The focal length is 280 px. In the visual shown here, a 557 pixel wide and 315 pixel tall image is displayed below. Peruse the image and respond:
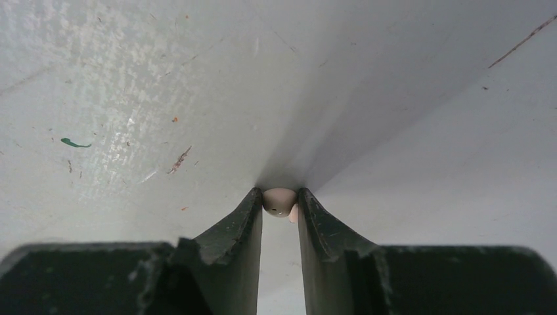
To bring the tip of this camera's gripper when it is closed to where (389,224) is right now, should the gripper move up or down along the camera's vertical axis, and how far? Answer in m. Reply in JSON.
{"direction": "down", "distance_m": 0.023}

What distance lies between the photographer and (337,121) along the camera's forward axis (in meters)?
0.12

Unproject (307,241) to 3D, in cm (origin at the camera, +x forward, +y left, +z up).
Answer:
(10.1, -1.0, -3.0)

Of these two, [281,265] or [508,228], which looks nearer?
[508,228]

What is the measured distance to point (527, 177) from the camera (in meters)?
0.14

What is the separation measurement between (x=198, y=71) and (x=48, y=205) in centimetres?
13.6

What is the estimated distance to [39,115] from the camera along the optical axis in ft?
0.38

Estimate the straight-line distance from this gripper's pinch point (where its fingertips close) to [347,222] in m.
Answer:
0.05

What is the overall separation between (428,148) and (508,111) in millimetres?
32

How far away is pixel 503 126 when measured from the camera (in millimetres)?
117

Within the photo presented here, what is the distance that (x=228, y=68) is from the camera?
100 mm

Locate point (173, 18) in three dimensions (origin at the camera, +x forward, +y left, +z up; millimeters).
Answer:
(88, 34, 44)

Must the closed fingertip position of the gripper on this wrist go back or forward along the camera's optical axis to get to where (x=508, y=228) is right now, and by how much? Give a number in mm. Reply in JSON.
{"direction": "forward", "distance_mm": 25}

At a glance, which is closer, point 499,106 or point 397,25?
point 397,25

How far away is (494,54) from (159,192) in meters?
0.16

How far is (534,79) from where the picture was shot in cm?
10.1

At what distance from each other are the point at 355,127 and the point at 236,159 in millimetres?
56

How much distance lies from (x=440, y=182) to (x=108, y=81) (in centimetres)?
15.6

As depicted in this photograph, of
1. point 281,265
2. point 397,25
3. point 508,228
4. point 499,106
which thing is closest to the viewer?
point 397,25

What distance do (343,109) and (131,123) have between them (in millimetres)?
88

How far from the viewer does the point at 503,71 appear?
0.10 m

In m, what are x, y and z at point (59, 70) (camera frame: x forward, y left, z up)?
(0.101, 0.080, 0.032)

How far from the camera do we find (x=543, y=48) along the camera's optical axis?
0.307ft

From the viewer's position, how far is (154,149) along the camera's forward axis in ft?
0.42

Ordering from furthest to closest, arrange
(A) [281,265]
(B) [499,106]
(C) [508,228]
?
(A) [281,265], (C) [508,228], (B) [499,106]

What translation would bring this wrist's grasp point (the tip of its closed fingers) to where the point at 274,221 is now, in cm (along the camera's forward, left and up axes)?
(2.1, 0.3, -2.1)
